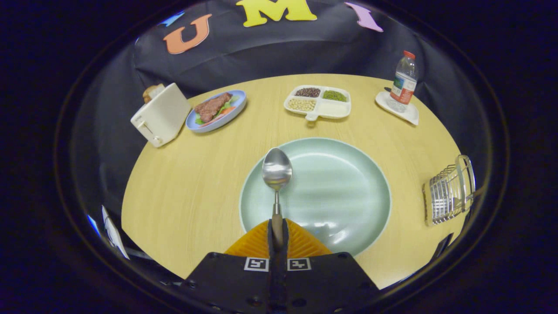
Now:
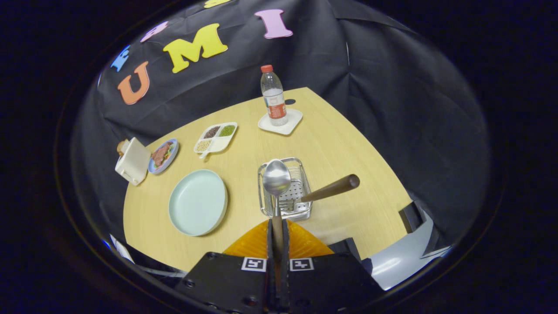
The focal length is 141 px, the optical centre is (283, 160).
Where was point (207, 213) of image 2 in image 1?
[339, 216]
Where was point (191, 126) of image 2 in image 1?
[260, 83]
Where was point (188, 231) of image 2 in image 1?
hidden
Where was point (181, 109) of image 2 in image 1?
[243, 65]
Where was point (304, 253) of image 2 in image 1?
on the gripper
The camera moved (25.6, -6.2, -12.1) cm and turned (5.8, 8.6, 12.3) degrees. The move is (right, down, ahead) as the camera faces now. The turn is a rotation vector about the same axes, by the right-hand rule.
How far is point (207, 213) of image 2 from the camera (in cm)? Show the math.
In image 1: (339, 216)
Lens distortion: too large to triangulate
Estimated depth ≈ 28.6 cm
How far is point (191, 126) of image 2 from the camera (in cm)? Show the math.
In image 1: (260, 83)
Lens distortion: too large to triangulate
Estimated depth ≈ 61.8 cm
